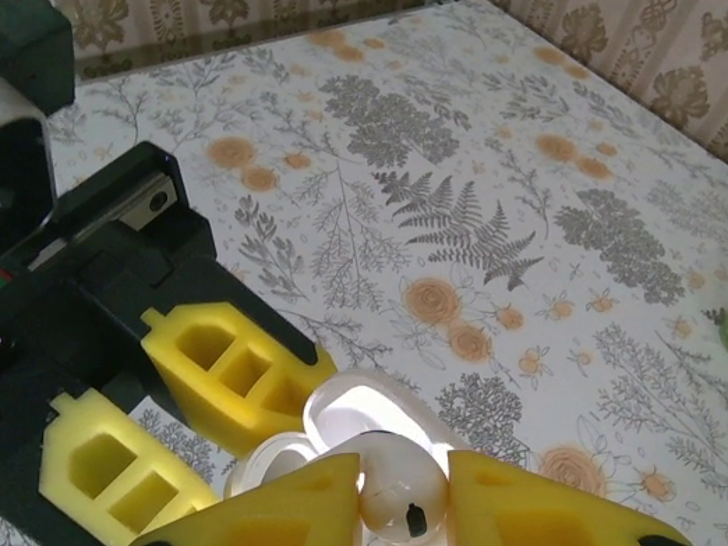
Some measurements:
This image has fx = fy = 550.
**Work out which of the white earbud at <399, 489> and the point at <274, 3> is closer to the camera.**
the white earbud at <399, 489>

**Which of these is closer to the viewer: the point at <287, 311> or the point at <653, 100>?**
the point at <287, 311>

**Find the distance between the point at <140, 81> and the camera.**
52.0 cm

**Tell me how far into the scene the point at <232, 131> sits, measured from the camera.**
48.7 cm

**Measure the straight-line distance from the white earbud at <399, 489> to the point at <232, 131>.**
45.0 cm

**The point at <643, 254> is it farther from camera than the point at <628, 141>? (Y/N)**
N

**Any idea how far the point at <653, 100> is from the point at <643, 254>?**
25.6 cm

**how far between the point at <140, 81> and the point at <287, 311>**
29.7 cm

